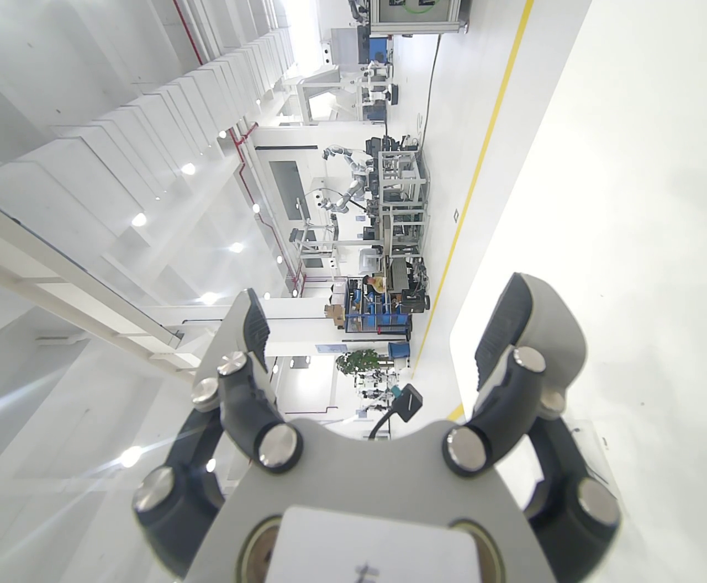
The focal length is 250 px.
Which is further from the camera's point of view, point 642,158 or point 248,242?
point 248,242

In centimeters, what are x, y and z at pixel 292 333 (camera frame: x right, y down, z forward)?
(-196.6, 143.9, 585.8)

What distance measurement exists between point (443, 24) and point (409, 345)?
5.353 m

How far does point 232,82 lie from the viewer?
4.581m

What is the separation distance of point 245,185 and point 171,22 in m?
2.844

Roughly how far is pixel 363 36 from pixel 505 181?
233.36 inches

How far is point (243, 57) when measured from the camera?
15.497ft

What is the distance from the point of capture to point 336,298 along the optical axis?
5.747 m

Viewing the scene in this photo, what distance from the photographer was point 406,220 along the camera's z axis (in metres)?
4.342

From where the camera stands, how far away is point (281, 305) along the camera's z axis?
20.451 feet

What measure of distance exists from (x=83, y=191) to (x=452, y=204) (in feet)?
13.770

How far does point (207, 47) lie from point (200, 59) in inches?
10.33

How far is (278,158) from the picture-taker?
6568 mm

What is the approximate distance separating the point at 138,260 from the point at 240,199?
8.797ft

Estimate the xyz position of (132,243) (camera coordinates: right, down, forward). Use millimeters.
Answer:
(-3894, -478, 3950)

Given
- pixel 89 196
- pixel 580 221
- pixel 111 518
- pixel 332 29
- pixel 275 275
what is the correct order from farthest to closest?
pixel 275 275 → pixel 332 29 → pixel 111 518 → pixel 89 196 → pixel 580 221

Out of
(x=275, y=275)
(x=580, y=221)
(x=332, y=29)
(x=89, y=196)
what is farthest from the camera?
(x=275, y=275)

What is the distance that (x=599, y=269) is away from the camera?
11.16 inches

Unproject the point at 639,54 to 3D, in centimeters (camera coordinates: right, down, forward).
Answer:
(25.7, -21.2, 23.5)

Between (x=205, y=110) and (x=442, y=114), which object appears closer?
(x=442, y=114)

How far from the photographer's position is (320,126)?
6224 mm

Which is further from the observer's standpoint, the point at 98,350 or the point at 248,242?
the point at 248,242

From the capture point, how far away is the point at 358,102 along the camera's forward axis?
19.734ft
